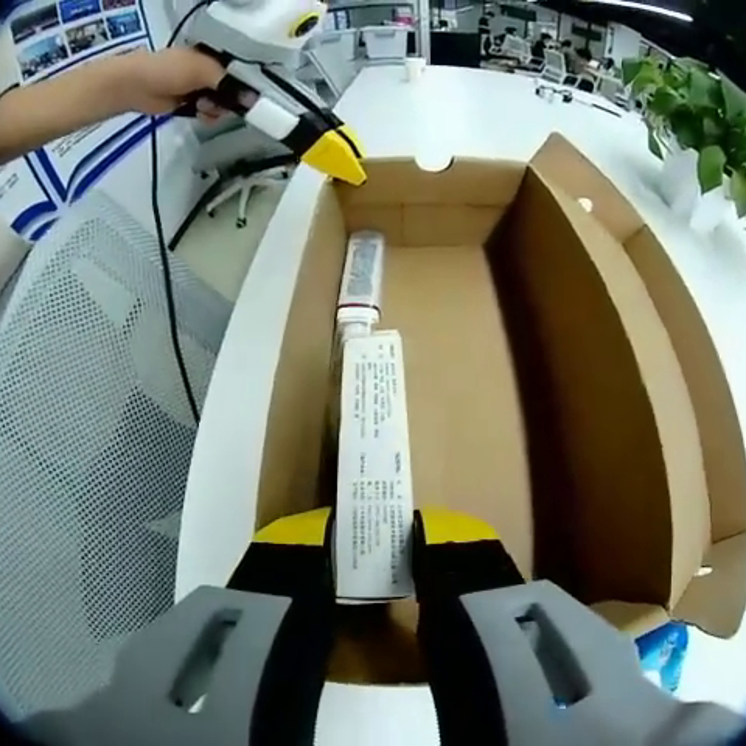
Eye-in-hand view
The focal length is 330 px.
would the long white carton at <375, 504> be more than 2 inches across
[1] Yes
[2] No
Answer:
[2]
what depth is the long white carton at <375, 504> at
[1] 8.6 inches
[2] 4.3 inches
Answer:
[2]
Checking: how far is the box at <585, 434> from my camera right now?
[1] 5.7 inches
[2] 4.0 inches
Answer:
[1]
